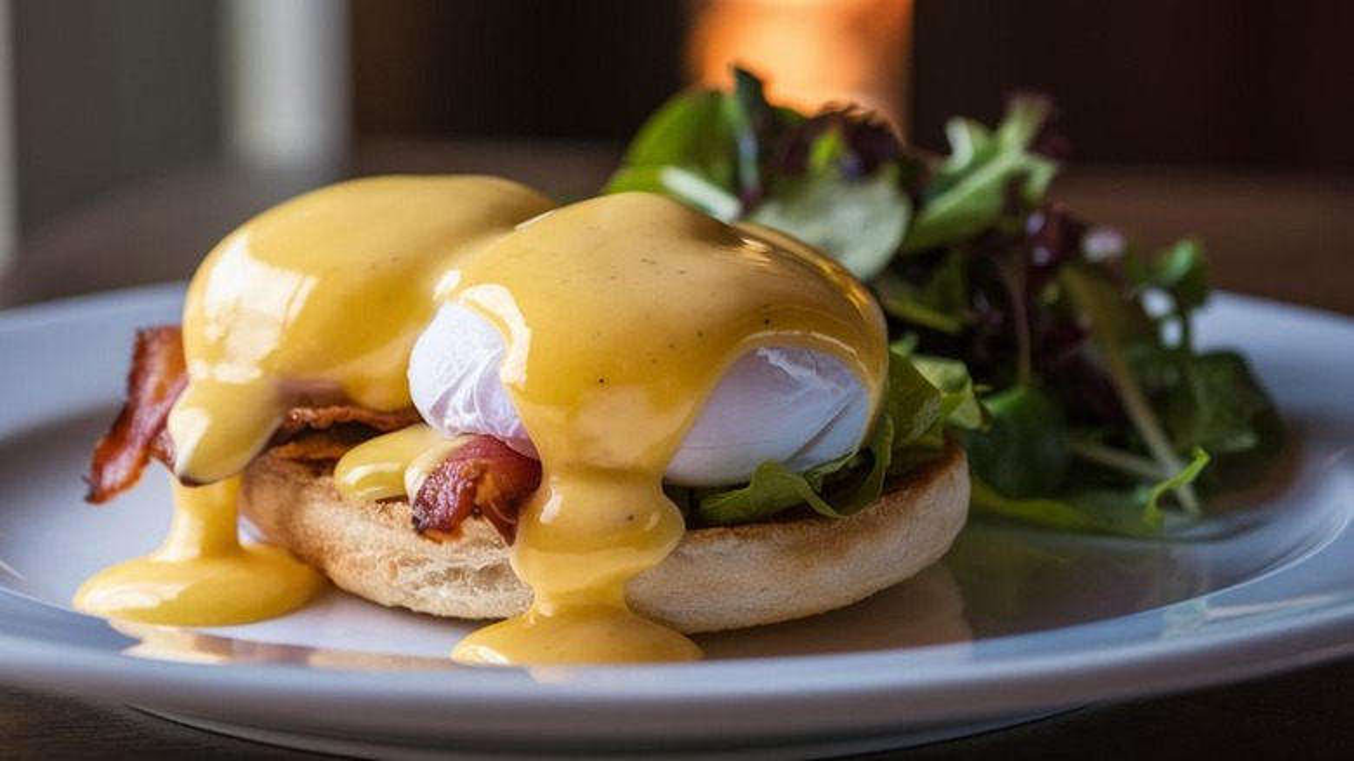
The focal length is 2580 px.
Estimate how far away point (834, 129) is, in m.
0.481
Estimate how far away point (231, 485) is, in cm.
35.5
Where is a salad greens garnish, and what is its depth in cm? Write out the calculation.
Pixel: (981, 311)
Edge pixels: (663, 108), (1242, 483)
Size in the image = √((1242 - 663)² + (483 - 108)²) = 690 px
Actual size ≈ 12.0 cm
Distance = focal length · actual size / size in the image = 2580 · 12.0 / 690 = 44.9 cm
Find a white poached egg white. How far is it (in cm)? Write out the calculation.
Pixel: (716, 443)
Edge pixels: (410, 374), (865, 426)
Size in the image = √((865 - 410)² + (426 - 374)²) = 458 px
Actual size ≈ 5.8 cm
Distance = focal length · actual size / size in the image = 2580 · 5.8 / 458 = 32.7 cm
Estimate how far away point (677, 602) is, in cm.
32.4
